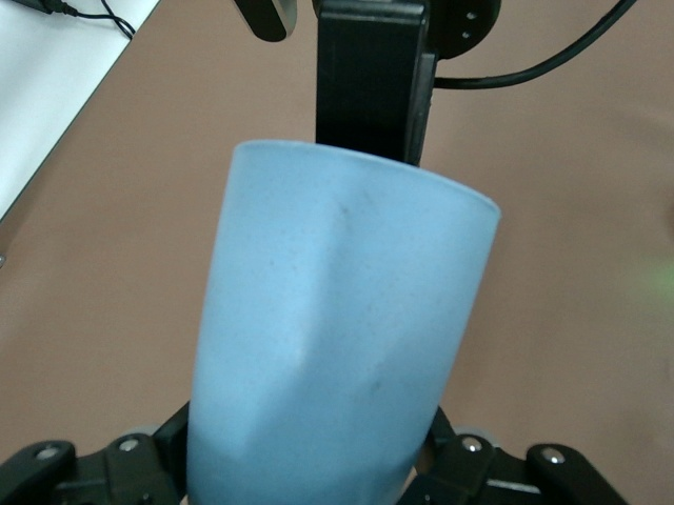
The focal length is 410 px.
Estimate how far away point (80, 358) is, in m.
0.545
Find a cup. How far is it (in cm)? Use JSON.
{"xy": [350, 255], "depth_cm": 9.9}
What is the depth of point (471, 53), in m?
0.687
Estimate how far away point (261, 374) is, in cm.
10.5
